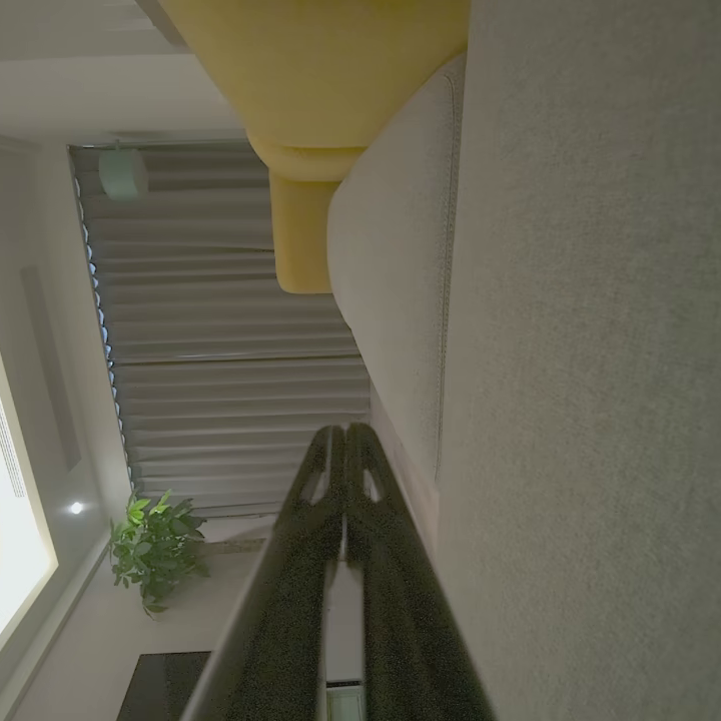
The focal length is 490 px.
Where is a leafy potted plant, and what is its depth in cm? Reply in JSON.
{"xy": [154, 546], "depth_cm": 334.3}
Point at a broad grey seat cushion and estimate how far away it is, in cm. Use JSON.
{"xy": [699, 400], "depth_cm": 14.3}
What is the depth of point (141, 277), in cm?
366.3
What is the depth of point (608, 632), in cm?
18.9
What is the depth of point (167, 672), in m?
2.79
